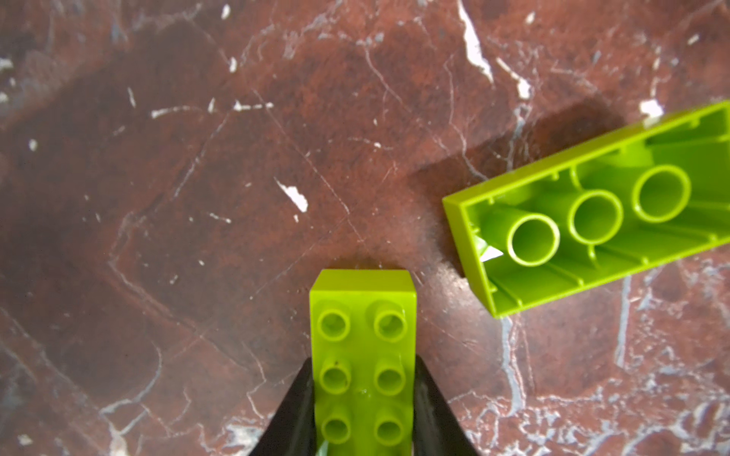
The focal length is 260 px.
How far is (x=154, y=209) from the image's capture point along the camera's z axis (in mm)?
94

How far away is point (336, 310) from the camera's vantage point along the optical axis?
7.3cm

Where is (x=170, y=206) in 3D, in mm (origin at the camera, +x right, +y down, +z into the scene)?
(-71, -7, 94)

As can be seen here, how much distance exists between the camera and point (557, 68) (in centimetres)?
7.9

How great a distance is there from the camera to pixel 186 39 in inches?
3.30

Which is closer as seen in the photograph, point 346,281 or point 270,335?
point 346,281

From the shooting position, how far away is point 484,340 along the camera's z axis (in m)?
0.095

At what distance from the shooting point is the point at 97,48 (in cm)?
8.6

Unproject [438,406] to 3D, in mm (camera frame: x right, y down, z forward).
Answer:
(20, 45, 69)

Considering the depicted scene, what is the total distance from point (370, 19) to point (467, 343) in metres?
0.109

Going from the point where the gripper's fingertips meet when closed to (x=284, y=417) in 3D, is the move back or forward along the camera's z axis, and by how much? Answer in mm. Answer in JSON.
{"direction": "back", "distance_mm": 28}

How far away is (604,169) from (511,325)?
5.6 cm

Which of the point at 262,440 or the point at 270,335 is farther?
the point at 270,335

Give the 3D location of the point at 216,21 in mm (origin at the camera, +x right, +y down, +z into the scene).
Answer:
(-47, -62, 82)

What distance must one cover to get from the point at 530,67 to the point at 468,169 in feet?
0.111

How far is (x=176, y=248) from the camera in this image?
0.096 m

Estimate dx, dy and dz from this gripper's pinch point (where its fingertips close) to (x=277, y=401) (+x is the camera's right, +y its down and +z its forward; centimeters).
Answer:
(-3.5, 1.6, 1.1)

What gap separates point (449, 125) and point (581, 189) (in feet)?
0.131

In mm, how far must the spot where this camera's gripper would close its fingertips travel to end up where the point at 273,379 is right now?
37

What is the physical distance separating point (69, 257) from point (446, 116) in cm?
14.9

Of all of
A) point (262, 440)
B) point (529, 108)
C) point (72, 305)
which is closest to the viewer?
point (262, 440)

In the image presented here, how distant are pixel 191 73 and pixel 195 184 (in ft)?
0.114

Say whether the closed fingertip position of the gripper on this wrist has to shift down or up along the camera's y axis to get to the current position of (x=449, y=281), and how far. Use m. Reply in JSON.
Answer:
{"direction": "up", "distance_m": 0.033}

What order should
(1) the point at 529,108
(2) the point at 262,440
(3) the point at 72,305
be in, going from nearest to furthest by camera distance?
(2) the point at 262,440
(1) the point at 529,108
(3) the point at 72,305

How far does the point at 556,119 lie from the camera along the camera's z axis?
0.268 feet

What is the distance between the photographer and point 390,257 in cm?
9.2

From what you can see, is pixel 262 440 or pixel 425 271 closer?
pixel 262 440
